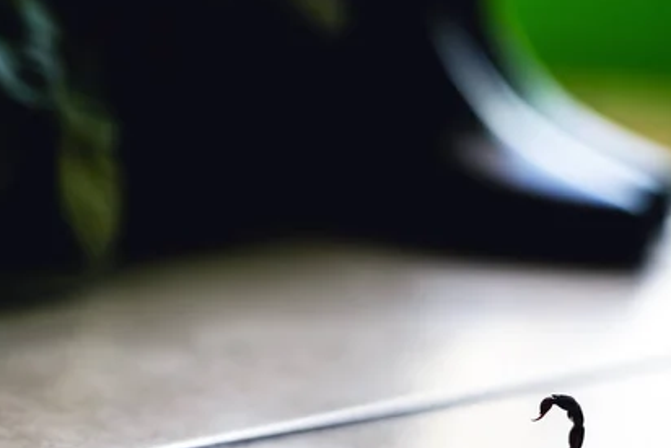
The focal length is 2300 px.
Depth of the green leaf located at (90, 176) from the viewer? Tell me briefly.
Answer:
About 43.8 inches from the camera.
